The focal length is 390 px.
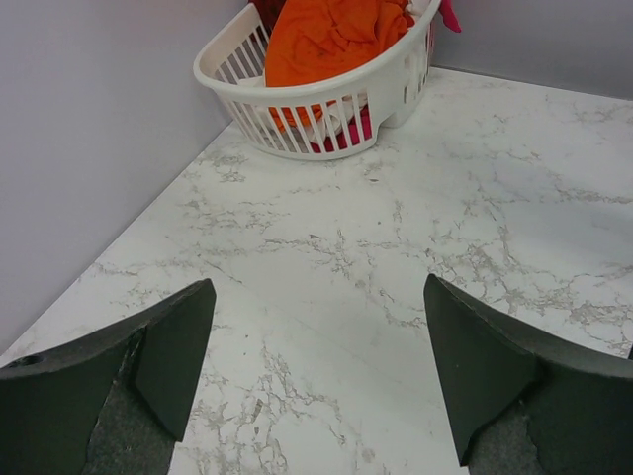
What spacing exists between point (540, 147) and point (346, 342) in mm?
386

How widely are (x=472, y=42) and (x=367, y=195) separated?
14.33 inches

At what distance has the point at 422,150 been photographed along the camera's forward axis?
0.596m

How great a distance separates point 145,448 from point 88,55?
59.8 centimetres

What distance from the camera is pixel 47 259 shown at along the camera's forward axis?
1.940 ft

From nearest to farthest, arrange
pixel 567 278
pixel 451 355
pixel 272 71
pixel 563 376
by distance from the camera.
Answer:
pixel 563 376 → pixel 451 355 → pixel 567 278 → pixel 272 71

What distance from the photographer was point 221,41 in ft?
2.085

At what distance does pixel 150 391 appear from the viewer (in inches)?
3.69

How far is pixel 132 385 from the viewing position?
0.084m

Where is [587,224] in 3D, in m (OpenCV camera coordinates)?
(0.322, -0.018, 0.464)

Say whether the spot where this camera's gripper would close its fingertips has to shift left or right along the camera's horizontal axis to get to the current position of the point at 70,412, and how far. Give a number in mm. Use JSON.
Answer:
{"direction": "left", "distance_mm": 41}

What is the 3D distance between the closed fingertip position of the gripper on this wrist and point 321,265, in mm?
380

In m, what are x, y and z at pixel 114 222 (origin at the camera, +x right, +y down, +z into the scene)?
(-0.352, -0.029, 0.652)

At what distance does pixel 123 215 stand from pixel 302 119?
35.6cm

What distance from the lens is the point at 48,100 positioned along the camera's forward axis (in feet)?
1.677

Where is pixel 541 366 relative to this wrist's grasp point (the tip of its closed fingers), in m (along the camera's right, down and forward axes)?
(0.042, 0.005, -0.079)

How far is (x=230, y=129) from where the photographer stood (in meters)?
0.752

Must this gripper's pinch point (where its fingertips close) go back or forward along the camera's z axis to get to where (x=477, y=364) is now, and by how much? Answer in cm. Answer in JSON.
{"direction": "back", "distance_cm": 5.0}

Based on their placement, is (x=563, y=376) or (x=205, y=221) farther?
(x=205, y=221)

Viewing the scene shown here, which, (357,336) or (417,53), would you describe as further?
(417,53)

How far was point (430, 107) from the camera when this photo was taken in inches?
25.39

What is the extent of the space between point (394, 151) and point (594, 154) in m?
0.272

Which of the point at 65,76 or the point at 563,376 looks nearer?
the point at 563,376

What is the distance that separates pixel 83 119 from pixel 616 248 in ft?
2.345

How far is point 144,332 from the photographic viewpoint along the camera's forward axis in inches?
3.60

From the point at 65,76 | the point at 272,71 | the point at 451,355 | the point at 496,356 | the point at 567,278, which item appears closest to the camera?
the point at 496,356

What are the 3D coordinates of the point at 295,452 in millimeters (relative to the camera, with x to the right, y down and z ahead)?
(-29, 227, 408)
